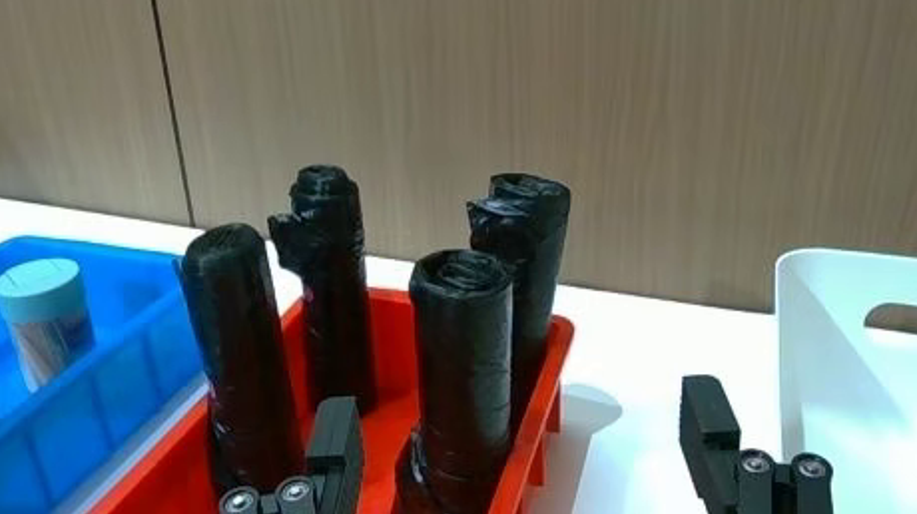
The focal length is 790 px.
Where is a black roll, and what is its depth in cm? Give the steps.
Location: (256, 451)
Edges: (203, 365), (282, 352)
Size in the image = sqrt((282 - 203)^2 + (365 - 352)^2) = 80 px
Actual size: about 3.7 cm
Distance = focal length * actual size / size in the image = 790 * 3.7 / 80 = 36.5 cm
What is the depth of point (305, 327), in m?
0.48
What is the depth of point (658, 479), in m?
0.45
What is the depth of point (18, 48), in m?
0.75
